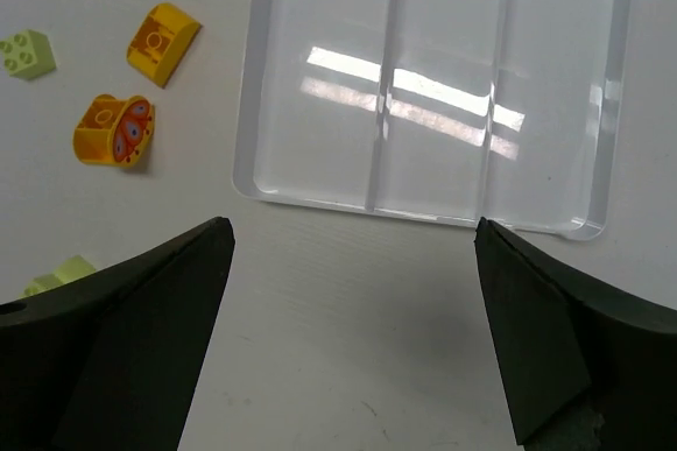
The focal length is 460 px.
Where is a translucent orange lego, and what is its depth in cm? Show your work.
Location: (167, 32)
Edge pixels: (142, 72), (180, 11)
Size in pixels = √((180 - 142)² + (72 - 11)²) = 72 px
True size ≈ 5.8 cm
Depth = focal length · true size / size in pixels = 460 · 5.8 / 72 = 37.1 cm
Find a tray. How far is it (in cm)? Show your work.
Location: (436, 46)
Edge pixels: (251, 25), (621, 67)
Size in pixels = √((621 - 251)² + (67 - 25)²) = 372 px
True size ≈ 28.5 cm
Depth = focal length · true size / size in pixels = 460 · 28.5 / 372 = 35.2 cm
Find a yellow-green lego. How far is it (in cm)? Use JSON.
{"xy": [27, 51], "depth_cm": 38.5}
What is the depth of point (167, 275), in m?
0.104
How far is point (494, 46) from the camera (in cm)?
33.9
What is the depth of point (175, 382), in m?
0.109
